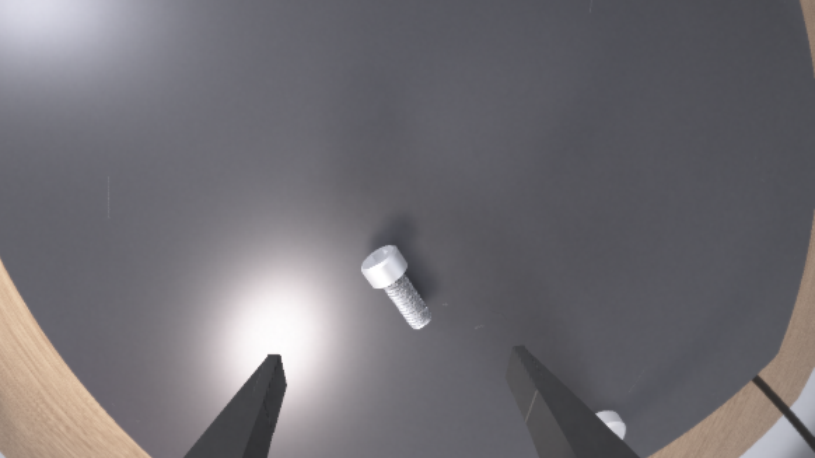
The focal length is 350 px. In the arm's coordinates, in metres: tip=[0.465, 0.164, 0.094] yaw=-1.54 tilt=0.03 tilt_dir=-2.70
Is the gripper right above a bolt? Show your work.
Bolt: at (396, 283)
Where the gripper would land: (389, 291)
Offset right in the image ≈ 0.004 m
Offset up in the image ≈ 0.008 m
Image right, in the arm's axes = (cos(yaw), sin(yaw)) = (cos(-1.54), sin(-1.54)) = (0.031, -1.000)
Image up, in the arm's axes = (-sin(yaw), cos(yaw)) = (1.000, 0.031)
Move = offset right × image right + offset up × image up = 0.004 × (0.031, -1.000) + 0.008 × (1.000, 0.031) = (0.008, -0.004) m
Target = tip + move = (0.465, 0.164) + (0.008, -0.004) = (0.473, 0.160) m
Length of the move = √(0.008² + (-0.004)²) = 0.009 m
Lined up (within 0.02 m)? 0.009 < 0.02, so yes
